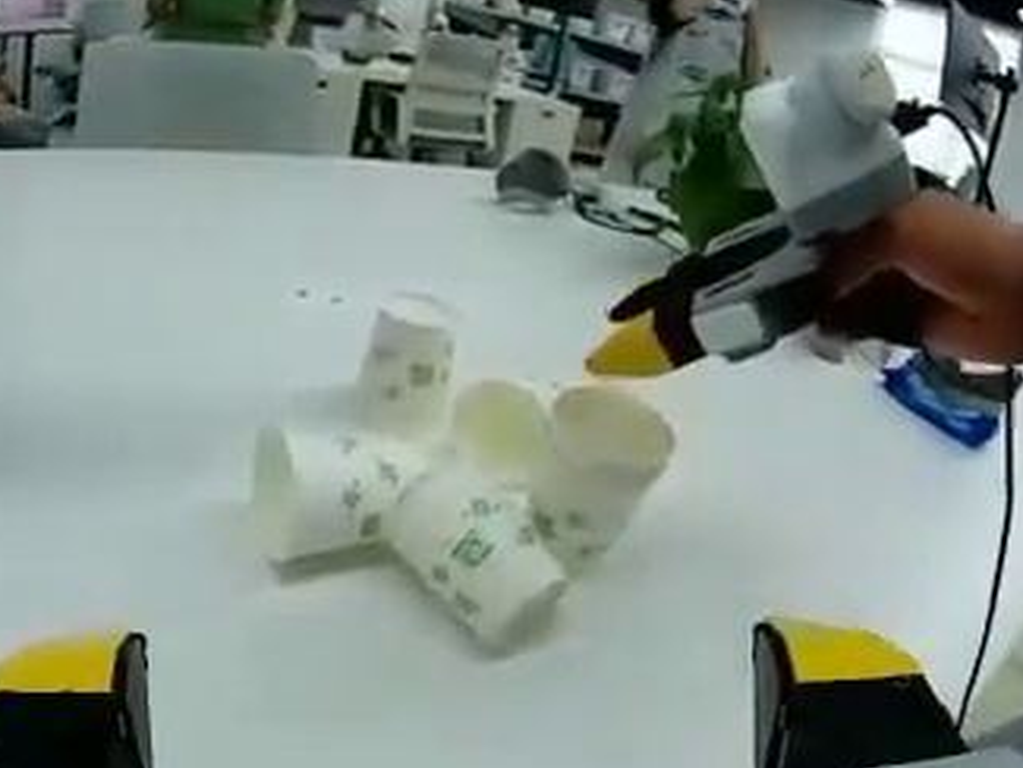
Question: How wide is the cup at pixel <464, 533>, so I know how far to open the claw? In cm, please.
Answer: 6.5

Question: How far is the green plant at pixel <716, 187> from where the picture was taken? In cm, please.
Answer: 81.1

